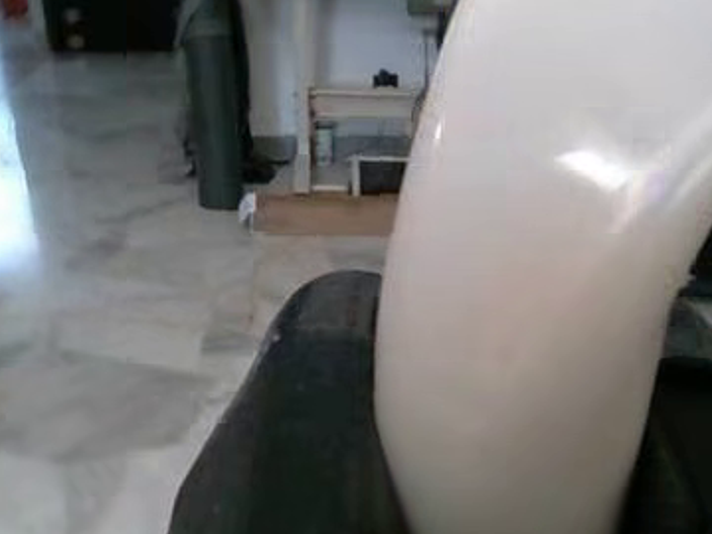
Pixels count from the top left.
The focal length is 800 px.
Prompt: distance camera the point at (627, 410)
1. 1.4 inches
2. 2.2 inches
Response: 2

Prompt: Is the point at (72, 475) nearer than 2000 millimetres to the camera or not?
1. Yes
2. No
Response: 1

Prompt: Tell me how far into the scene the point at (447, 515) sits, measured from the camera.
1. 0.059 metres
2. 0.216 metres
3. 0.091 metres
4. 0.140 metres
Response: 1

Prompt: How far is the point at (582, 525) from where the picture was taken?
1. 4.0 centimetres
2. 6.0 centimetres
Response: 2

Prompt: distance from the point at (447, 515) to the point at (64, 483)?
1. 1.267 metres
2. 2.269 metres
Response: 1

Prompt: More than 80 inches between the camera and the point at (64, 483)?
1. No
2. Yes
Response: 1

